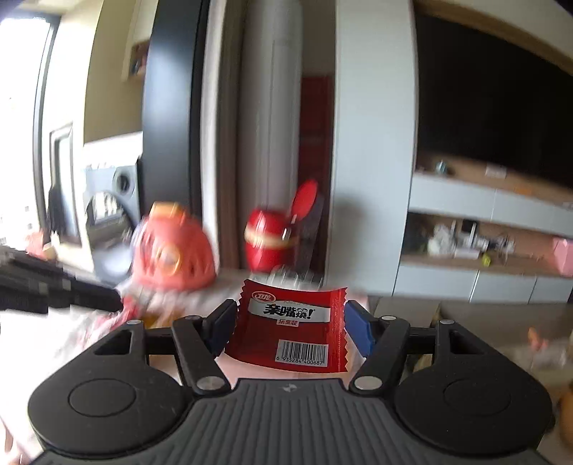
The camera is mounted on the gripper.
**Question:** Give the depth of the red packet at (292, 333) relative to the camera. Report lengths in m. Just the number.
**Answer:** 0.12

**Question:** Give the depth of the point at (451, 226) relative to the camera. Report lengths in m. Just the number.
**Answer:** 1.63

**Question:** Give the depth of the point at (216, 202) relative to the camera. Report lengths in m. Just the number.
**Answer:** 1.22

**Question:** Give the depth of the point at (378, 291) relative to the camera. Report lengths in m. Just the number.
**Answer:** 1.64

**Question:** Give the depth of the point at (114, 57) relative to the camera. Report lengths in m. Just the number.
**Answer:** 1.33

